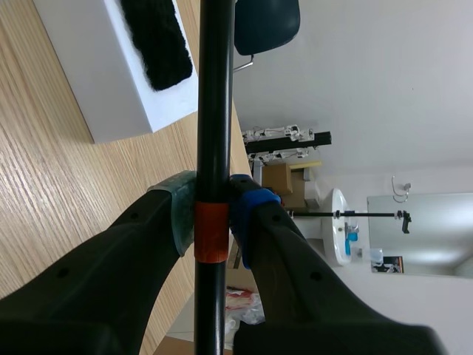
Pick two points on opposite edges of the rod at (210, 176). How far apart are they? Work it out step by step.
Actual size ≈ 1.2 cm
Edge pixels: (197, 176), (229, 177)
Size in pixels = √((229 − 197)² + (177 − 176)²) = 32 px
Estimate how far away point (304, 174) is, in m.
2.566
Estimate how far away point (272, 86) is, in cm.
204.2
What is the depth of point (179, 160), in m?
0.429
